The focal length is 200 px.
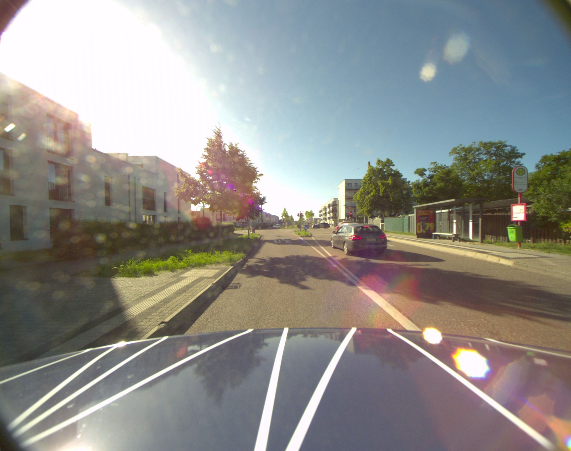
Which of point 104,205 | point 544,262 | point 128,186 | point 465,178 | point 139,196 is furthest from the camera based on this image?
point 465,178

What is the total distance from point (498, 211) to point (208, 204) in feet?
53.7

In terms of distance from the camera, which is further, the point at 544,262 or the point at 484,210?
the point at 484,210

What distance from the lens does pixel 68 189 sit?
43.8 feet

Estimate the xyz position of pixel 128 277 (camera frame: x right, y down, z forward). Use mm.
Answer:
(-4429, 1384, 5620)

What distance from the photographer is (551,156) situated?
28.0 m

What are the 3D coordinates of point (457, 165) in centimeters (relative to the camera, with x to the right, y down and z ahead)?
(2784, -1016, 3259)

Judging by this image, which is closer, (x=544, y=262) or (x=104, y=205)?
(x=544, y=262)

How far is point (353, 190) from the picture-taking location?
67.0m

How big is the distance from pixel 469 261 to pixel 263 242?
46.6 ft

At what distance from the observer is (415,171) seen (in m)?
32.8

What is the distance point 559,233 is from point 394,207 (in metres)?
22.6

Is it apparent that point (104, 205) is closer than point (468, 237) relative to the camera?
No

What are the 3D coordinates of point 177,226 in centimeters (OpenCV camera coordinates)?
(-816, -11, 1495)

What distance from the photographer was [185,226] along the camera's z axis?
1615cm

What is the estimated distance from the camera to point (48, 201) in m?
12.0

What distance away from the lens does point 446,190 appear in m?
28.0

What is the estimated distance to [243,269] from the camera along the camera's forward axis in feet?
26.0

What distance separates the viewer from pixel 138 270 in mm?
6090

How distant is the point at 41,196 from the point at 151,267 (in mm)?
11138

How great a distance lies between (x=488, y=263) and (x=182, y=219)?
30061 mm

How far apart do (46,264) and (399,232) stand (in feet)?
82.6

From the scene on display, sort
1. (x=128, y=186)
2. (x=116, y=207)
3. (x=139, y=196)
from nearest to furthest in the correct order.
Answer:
(x=116, y=207) → (x=128, y=186) → (x=139, y=196)
